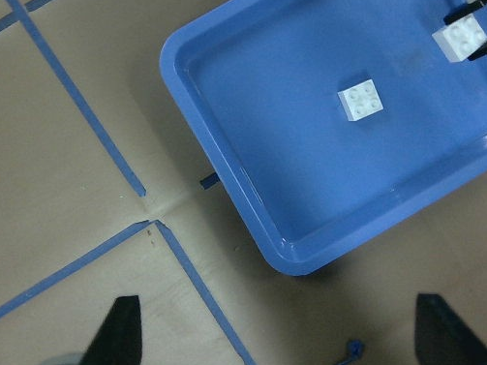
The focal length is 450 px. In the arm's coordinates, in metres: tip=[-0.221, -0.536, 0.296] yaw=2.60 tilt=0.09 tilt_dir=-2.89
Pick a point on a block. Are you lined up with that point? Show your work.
Block: pixel (360, 100)
Going straight down, the gripper lands at: (241, 186)
Gap right in the picture ≈ 0.120 m
Gap up in the picture ≈ 0.083 m
Picture right, in the arm's axes = (cos(yaw), sin(yaw)) = (cos(2.60), sin(2.60)) = (-0.857, 0.516)
Picture up, in the arm's axes = (-sin(yaw), cos(yaw)) = (-0.516, -0.857)
Move = gap right · picture right + gap up · picture up = 0.120 · (-0.857, 0.516) + 0.083 · (-0.516, -0.857) = (-0.146, -0.009) m
New position = tip + move = (-0.221, -0.536) + (-0.146, -0.009) = (-0.367, -0.545) m
Length of the move = √((-0.146)² + (-0.009)²) = 0.146 m
Lined up (within 0.02 m)? 0.146 ≥ 0.02, so no
